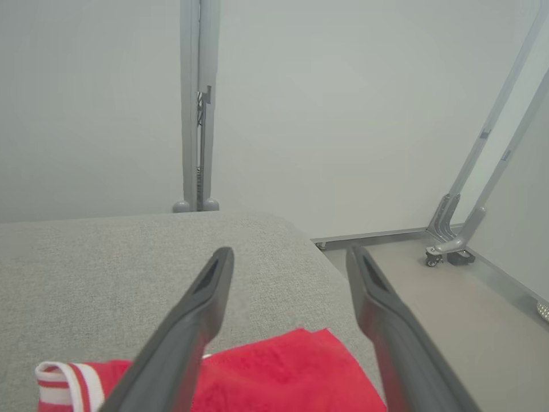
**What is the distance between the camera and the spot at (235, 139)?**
roughly 70.3 cm

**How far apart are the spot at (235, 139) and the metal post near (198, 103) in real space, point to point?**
roughly 11.6 cm

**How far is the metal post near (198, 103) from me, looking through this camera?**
roughly 63.6 cm

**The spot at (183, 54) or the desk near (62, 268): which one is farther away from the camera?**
the spot at (183, 54)

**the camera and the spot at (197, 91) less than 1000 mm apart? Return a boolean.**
true

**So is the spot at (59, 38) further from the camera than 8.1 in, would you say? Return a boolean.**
true

